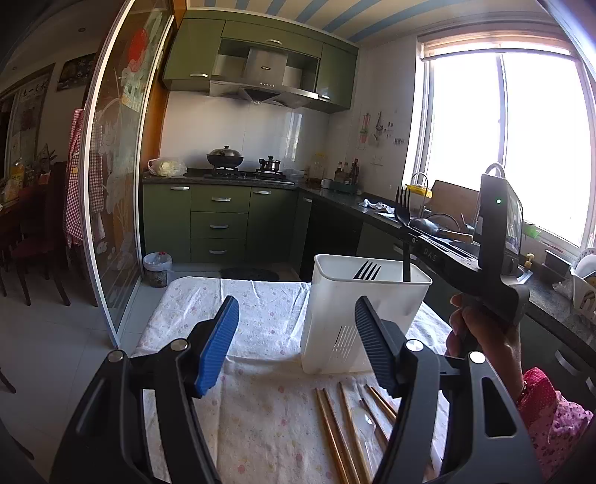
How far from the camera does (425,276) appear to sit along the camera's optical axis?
0.842 ft

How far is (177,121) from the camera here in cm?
175.2

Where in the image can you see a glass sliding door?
[115,185]

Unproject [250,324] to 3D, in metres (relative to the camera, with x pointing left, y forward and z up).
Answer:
(0.076, 0.364, -0.135)

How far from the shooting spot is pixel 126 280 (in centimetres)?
119.5

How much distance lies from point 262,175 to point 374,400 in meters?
1.964

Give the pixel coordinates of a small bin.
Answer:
(156,268)

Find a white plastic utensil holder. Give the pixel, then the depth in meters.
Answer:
[332,310], 0.236 meters

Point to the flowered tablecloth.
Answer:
(260, 317)

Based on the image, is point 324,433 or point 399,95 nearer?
point 324,433

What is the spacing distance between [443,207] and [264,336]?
1.292m

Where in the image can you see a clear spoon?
[363,419]

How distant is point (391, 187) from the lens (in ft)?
5.388

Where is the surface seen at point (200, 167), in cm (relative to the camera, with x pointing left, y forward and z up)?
(93.0, 200.5, 74.6)

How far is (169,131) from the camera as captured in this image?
175.9 centimetres

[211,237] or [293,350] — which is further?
[211,237]

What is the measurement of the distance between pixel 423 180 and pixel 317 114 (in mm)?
1392

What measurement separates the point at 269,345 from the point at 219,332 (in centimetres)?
25.8

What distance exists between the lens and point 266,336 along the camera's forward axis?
1.112ft

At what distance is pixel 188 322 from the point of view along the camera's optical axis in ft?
1.102

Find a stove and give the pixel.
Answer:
(245, 175)

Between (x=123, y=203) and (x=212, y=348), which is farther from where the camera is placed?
(x=123, y=203)

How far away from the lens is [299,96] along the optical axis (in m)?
1.702
